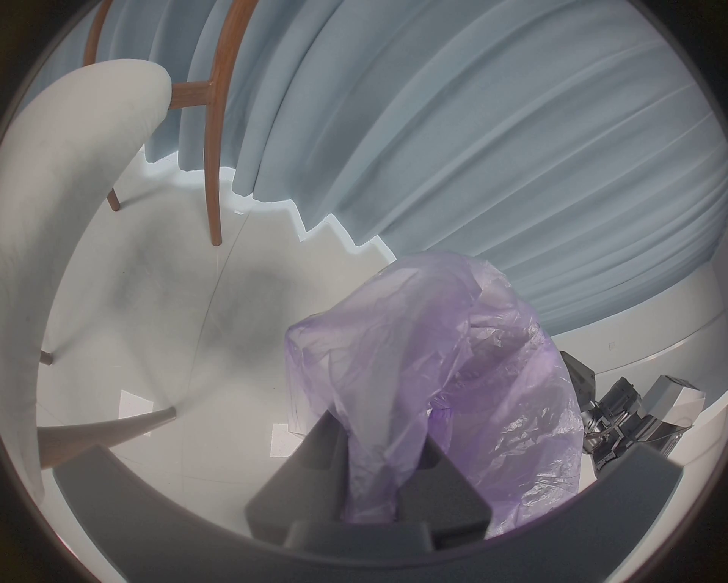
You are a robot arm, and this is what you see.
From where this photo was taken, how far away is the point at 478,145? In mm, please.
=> 340 millimeters.
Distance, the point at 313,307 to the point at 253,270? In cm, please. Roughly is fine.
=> approx 19 centimeters
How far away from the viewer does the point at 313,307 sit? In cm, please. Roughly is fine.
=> Approximately 55 centimeters.
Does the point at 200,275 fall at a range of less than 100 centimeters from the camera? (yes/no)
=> Yes.
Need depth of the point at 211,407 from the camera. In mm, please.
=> It's roughly 315 millimeters from the lens.
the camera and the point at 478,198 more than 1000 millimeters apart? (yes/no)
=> No.
